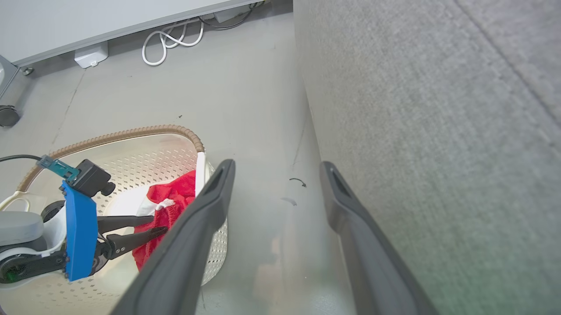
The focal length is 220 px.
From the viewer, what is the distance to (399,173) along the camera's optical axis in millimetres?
103

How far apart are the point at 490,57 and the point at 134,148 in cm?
39.8

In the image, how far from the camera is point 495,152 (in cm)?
6.9

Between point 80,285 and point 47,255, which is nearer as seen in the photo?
point 47,255

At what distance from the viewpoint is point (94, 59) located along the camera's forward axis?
2.147ft

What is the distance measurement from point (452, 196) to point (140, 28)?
0.792 metres

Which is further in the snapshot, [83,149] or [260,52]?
[260,52]

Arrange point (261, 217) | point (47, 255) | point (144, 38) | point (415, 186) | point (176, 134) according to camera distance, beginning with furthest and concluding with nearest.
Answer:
1. point (144, 38)
2. point (261, 217)
3. point (176, 134)
4. point (47, 255)
5. point (415, 186)

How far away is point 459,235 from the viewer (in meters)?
0.077

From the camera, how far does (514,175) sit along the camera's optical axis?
2.54 inches

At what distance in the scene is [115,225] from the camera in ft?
0.907

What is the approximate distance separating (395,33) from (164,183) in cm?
43.9

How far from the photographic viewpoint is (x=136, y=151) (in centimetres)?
33.5

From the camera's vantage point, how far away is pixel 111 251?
9.95 inches

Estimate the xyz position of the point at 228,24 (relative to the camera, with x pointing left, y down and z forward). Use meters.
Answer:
(0.155, -0.406, 0.652)

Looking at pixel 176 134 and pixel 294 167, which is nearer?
pixel 176 134

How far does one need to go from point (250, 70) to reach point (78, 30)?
0.507 m

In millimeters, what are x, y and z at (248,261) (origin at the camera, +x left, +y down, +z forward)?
(51, 178, 357)

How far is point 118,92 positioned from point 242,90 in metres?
0.363

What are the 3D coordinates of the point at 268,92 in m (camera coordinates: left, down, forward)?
(0.026, -0.155, 0.516)

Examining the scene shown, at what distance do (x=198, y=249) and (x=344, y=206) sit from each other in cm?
5.1

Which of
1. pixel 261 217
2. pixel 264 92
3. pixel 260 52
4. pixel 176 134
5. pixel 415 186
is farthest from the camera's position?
pixel 260 52

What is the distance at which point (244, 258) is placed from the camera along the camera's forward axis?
14.16 inches
